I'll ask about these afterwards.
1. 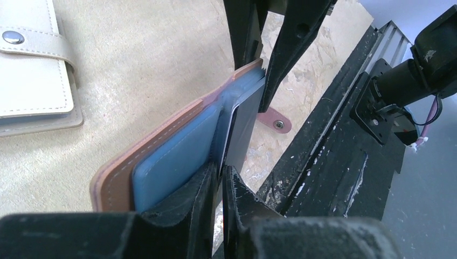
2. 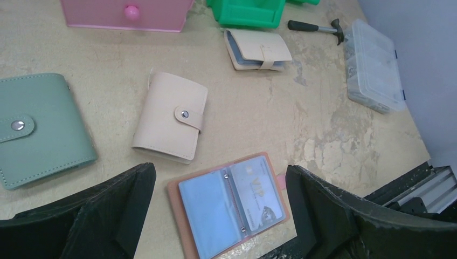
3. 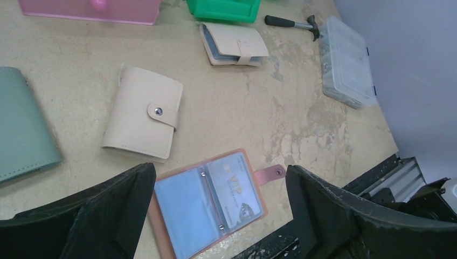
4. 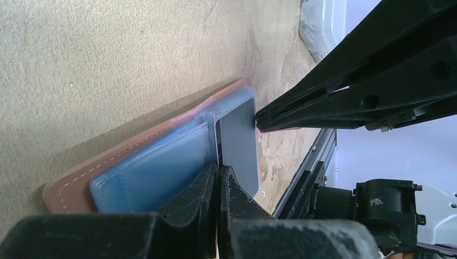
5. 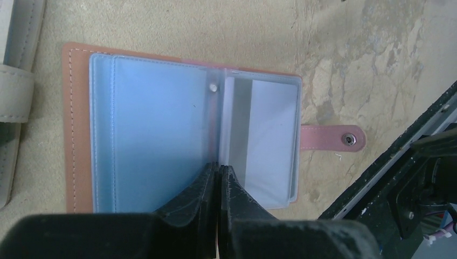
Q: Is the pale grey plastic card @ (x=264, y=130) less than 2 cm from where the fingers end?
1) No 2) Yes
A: 1
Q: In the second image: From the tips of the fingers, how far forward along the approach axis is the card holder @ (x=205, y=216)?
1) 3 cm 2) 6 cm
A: 1
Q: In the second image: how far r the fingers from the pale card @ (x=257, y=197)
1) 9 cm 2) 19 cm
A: 2
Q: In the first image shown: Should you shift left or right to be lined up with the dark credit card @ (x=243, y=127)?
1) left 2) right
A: 2
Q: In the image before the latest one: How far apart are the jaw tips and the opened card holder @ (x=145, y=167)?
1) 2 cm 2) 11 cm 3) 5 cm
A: 3
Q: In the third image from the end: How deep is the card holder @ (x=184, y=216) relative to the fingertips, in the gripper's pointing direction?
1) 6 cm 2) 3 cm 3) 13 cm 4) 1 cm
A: 2
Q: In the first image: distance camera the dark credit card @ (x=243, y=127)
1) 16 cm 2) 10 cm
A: 1
